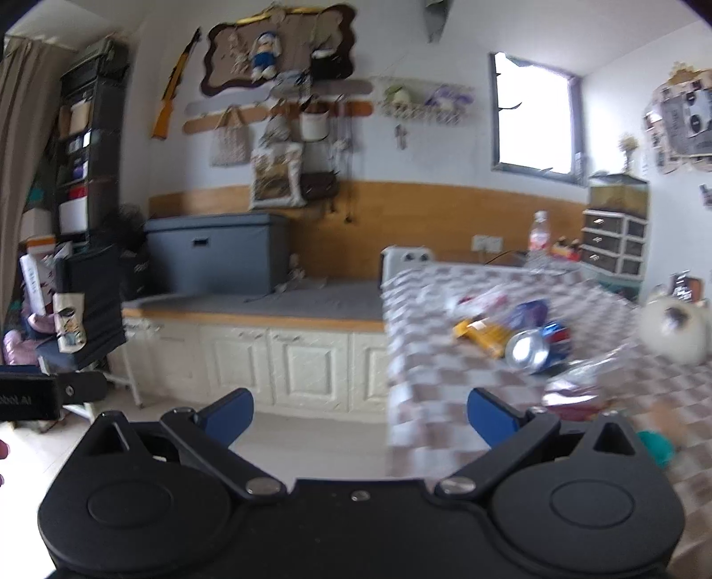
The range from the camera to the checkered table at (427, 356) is 436 mm.
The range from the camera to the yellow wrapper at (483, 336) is 455 mm.
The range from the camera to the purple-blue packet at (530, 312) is 460 mm.
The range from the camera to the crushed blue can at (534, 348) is 370 mm.
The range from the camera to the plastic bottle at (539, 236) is 909 mm.
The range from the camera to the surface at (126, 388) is 1535 mm.
